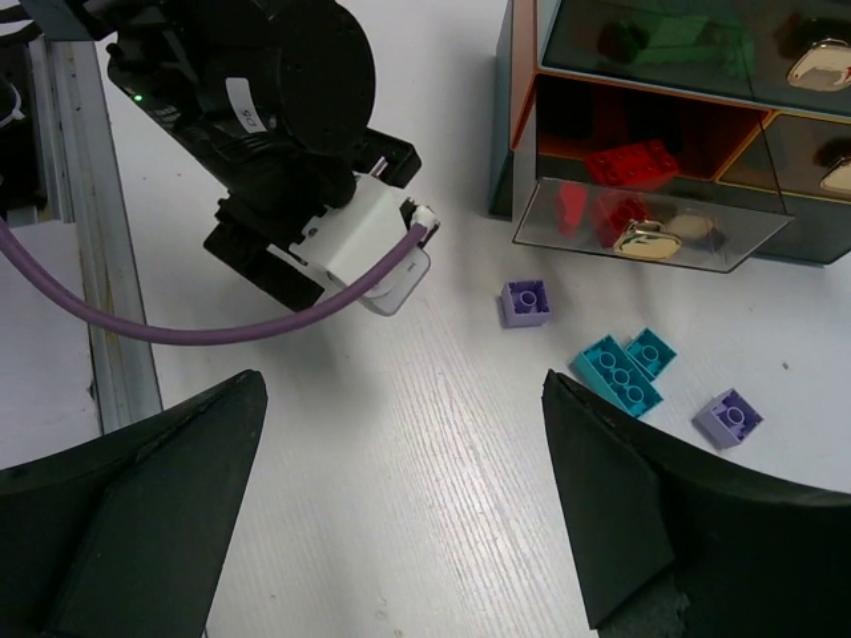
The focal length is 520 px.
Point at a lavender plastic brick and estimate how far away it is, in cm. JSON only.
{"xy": [524, 302], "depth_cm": 41.3}
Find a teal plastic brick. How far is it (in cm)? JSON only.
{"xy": [604, 366], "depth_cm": 39.7}
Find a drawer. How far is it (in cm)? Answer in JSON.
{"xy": [689, 219], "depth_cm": 31.7}
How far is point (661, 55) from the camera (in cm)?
31.7
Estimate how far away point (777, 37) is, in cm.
30.0
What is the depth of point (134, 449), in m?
0.089
